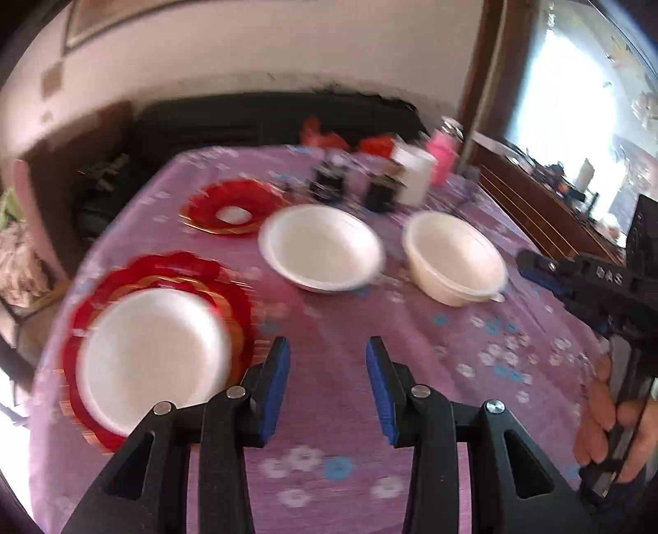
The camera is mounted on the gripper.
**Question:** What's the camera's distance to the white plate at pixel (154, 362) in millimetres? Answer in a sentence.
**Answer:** That's 173 millimetres.

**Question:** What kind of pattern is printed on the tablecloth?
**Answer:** Floral

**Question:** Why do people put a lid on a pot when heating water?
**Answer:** A lid keeps the heat in, so the water boils faster.

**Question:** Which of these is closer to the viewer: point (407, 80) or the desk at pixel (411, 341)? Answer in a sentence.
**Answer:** The desk at pixel (411, 341) sits closer.

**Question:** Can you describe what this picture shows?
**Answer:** Two black grippers, one of them held by a hand, are over a purple-covered table with white bowls, red plates and some jars and bottles.

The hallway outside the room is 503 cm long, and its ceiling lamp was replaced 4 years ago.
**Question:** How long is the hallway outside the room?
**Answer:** The hallway outside the room is 503 cm long.

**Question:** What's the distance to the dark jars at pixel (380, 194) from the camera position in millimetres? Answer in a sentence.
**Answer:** The depth is 410 millimetres.

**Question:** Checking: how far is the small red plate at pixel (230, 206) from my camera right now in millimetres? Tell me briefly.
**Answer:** 382 millimetres, roughly.

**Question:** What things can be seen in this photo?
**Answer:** White bowls, red plates, jars, a pink bottle, a table, a sofa, a mirror and grippers

